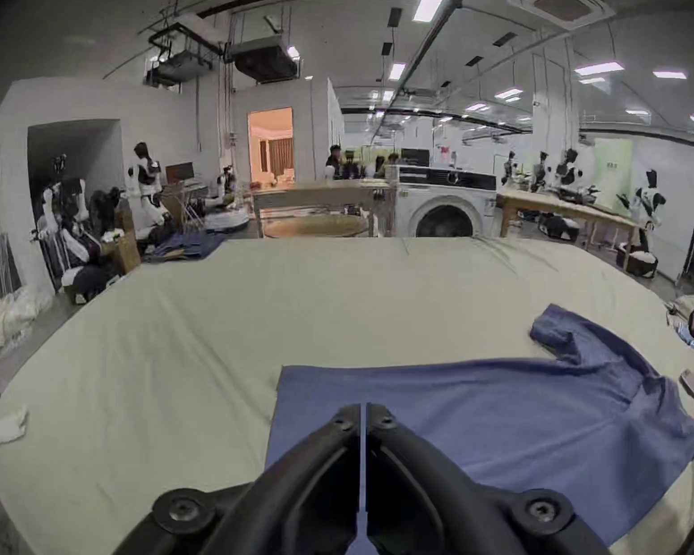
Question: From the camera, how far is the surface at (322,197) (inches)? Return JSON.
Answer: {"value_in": 55.8}

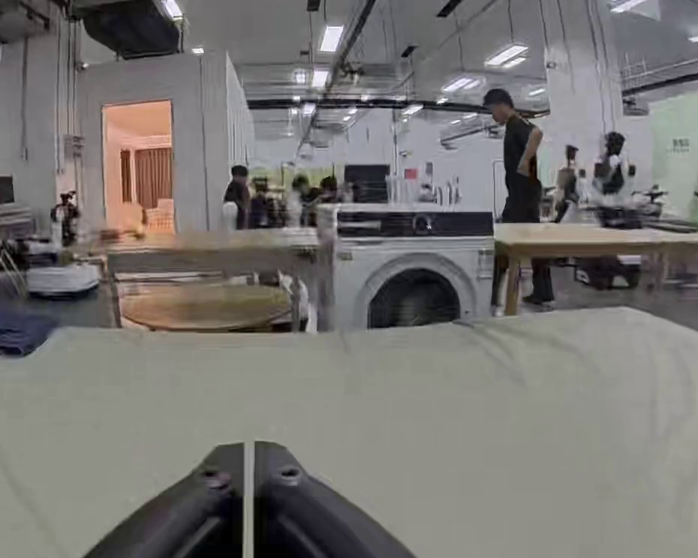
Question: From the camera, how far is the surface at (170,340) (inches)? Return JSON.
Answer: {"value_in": 36.3}

